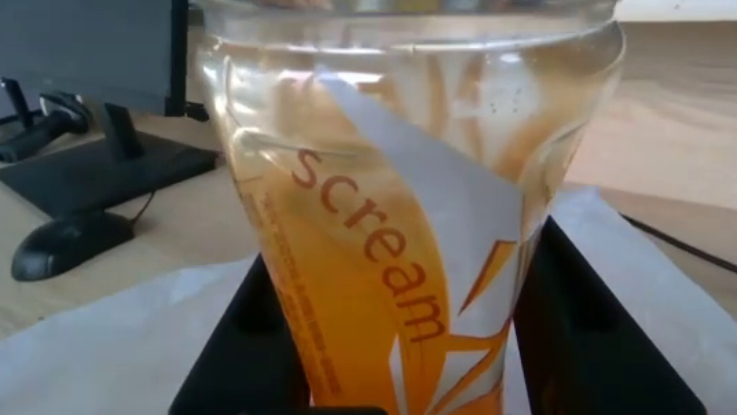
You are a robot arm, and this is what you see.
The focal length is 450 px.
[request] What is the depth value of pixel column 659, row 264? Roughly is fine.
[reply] It's 19 centimeters away.
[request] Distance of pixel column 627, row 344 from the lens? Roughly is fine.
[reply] That's 7 centimeters.
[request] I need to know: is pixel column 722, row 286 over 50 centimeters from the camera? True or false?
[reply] false
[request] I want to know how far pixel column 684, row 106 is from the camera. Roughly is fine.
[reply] The depth is 36 centimeters.
